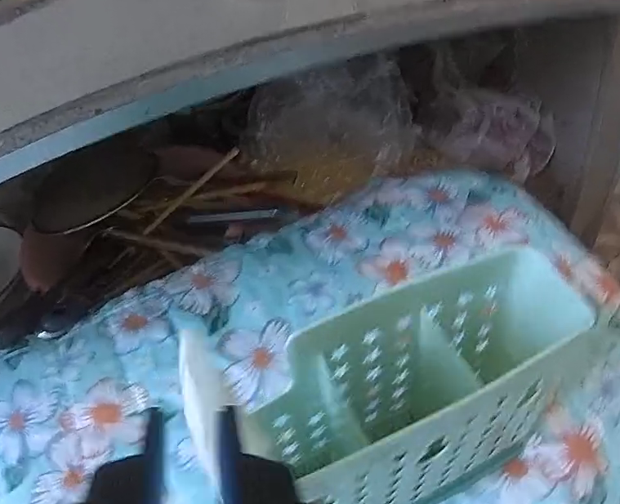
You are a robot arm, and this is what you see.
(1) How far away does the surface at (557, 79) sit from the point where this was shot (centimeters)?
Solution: The depth is 63 centimeters.
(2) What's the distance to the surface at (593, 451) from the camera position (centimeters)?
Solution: Maybe 29 centimeters.
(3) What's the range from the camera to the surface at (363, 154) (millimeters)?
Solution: Roughly 580 millimeters.
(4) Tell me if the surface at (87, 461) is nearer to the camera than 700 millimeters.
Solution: Yes
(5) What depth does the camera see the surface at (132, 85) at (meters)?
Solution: 0.24 meters, roughly.
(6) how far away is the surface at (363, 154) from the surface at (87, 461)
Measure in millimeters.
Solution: They're about 437 millimeters apart.
